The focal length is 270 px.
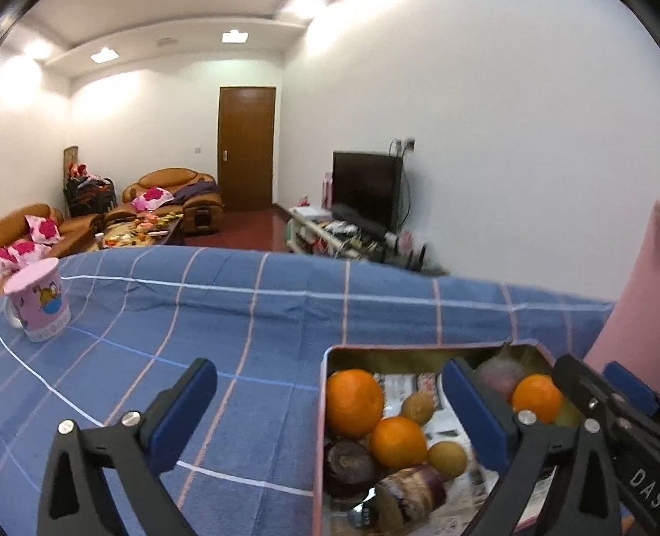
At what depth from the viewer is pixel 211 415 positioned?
0.168 meters

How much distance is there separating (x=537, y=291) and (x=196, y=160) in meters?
4.302

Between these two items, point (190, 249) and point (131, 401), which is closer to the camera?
point (131, 401)

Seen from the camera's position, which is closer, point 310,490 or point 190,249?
point 310,490

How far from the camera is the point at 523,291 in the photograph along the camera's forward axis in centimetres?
25.4

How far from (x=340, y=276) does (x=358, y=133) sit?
77.61 inches

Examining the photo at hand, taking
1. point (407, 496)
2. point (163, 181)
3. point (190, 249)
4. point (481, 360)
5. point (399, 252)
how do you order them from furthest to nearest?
point (163, 181)
point (399, 252)
point (190, 249)
point (481, 360)
point (407, 496)

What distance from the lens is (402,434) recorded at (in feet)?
0.444

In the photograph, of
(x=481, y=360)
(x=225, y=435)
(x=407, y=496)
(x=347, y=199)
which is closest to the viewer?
(x=407, y=496)

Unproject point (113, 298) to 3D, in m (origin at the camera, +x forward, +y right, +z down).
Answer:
(0.268, -0.280, 0.035)

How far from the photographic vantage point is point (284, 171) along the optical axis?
3771 mm

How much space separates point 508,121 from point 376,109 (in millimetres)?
1047

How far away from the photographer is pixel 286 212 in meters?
3.908

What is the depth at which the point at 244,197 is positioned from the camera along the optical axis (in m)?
4.095

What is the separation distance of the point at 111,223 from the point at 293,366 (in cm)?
334.9

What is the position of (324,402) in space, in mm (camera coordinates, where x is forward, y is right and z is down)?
(141, -3, 76)

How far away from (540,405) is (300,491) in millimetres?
161

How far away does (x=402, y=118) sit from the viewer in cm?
145.0

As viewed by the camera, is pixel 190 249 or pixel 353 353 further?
pixel 190 249

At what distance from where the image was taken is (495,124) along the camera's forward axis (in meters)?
0.907

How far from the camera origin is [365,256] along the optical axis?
1.384 metres

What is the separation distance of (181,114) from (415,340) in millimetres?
4400

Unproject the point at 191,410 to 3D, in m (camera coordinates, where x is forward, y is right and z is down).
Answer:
(0.074, -0.047, 0.048)
